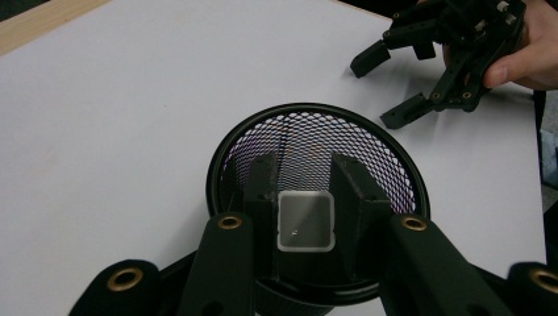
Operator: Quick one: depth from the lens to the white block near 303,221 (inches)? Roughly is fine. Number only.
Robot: 4
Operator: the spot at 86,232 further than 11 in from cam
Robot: no
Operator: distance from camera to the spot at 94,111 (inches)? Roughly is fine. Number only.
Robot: 10
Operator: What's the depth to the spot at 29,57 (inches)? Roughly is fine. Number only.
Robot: 11
